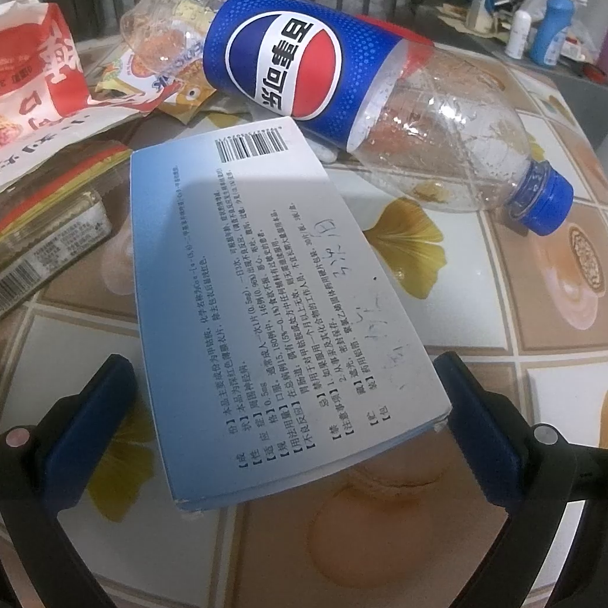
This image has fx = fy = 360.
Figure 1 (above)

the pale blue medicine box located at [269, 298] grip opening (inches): 2.8
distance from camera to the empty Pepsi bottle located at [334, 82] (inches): 5.2
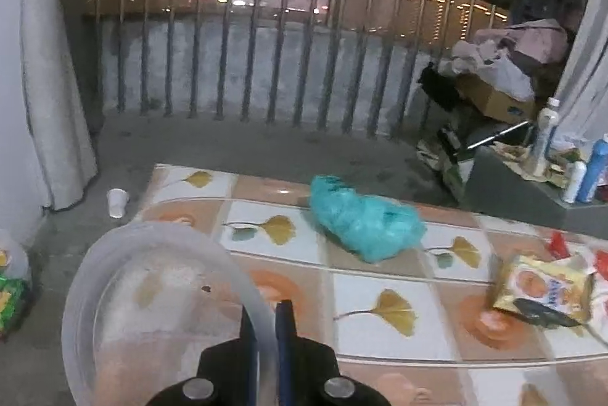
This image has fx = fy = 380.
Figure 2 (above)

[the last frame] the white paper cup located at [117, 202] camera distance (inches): 43.7
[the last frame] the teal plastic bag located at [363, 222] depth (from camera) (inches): 12.9
